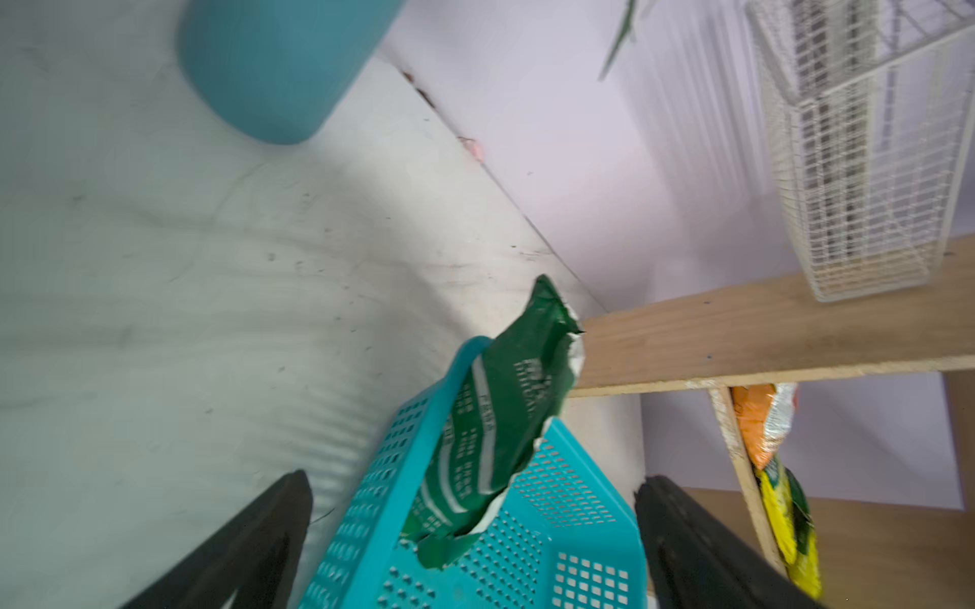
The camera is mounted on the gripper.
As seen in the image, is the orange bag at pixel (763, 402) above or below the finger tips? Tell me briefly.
In the image, the orange bag at pixel (763, 402) is above the finger tips.
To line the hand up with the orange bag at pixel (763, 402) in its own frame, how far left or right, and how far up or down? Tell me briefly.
Shift 0.31 m to the right and 0.18 m down.
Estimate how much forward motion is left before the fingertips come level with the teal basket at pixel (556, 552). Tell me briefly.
Around 0.18 m forward.
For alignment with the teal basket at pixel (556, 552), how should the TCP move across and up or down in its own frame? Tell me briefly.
Go 0.09 m to the right and 0.36 m down.
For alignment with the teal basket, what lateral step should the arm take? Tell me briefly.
Roughly 0.09 m to the right for the teal basket.
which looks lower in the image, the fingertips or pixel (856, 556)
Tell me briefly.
In the image, pixel (856, 556) appears lower than the fingertips.
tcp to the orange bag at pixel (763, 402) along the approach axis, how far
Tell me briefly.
Roughly 0.23 m.
